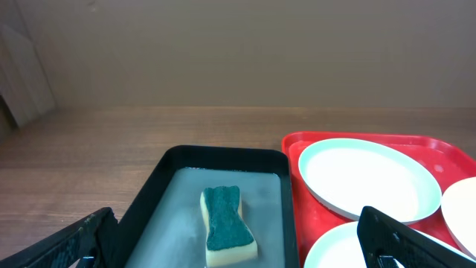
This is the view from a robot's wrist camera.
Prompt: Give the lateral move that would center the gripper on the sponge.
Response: Left by 5mm

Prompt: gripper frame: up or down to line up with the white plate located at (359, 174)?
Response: Down

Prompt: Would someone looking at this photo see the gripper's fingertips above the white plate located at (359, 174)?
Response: No

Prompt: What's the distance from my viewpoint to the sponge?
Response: 243mm

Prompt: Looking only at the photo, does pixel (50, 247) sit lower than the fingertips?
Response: Yes

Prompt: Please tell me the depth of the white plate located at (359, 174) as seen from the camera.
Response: 376mm

